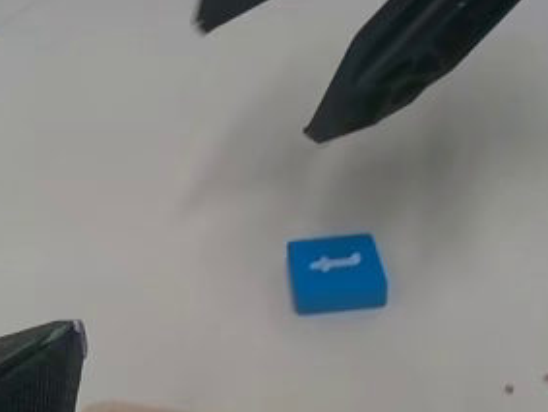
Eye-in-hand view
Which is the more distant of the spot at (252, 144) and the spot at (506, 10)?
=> The more distant is the spot at (252, 144).
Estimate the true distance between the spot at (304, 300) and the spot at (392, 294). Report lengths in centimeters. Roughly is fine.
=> Somewhere around 3 cm.
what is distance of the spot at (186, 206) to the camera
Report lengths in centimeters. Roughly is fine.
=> Somewhere near 31 cm.
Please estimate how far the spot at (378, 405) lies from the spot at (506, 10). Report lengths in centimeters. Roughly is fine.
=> About 12 cm apart.
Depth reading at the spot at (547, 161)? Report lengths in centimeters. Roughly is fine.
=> Close to 31 cm.
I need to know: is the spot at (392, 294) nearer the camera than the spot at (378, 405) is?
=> No.
